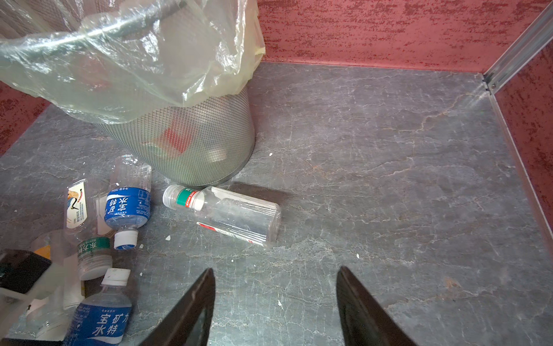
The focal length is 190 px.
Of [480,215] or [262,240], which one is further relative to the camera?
[480,215]

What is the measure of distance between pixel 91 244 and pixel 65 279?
5.3 cm

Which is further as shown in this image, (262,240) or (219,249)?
(219,249)

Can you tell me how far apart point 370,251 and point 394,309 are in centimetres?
7.4

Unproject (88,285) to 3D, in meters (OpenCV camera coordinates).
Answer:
(-0.308, 0.183, 0.323)

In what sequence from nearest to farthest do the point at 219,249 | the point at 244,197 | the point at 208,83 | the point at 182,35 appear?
the point at 182,35 < the point at 208,83 < the point at 244,197 < the point at 219,249

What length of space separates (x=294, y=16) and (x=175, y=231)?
513mm

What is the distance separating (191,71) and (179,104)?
3.6 cm

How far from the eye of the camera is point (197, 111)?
9.36 inches

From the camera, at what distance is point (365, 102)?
1.479 ft

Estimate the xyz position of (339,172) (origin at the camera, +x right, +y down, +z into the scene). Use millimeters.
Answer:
(129, 8, 378)

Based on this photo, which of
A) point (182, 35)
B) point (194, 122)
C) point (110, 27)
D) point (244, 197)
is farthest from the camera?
point (244, 197)

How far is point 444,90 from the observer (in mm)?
447

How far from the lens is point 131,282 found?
12.63 inches

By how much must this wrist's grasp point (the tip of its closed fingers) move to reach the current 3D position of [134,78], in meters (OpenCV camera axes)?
(-0.111, -0.118, 0.063)

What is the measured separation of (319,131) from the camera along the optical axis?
1.399ft

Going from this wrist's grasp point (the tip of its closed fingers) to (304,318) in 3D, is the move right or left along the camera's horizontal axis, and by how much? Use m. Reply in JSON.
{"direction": "right", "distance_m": 0.045}

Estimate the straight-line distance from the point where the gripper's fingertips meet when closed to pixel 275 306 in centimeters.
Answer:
24.2

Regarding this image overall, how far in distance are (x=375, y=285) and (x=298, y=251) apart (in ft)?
0.397

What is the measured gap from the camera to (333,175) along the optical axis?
0.377 metres

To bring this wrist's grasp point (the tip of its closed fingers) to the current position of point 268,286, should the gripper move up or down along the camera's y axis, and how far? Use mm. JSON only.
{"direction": "down", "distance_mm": 122}

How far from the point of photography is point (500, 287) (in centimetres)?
27.6

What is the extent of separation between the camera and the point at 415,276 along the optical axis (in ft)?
0.954

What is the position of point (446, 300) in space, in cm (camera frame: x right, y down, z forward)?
(24.5, 17.6, 27.5)

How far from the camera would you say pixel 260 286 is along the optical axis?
11.91 inches

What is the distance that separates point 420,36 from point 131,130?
1.978 feet

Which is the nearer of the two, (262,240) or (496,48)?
(262,240)
